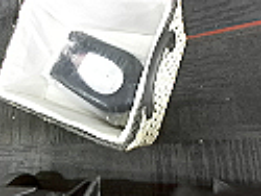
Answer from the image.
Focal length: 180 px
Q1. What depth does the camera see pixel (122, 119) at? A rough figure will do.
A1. 41 cm

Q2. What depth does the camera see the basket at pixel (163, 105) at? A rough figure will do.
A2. 41 cm

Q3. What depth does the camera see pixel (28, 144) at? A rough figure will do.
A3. 58 cm

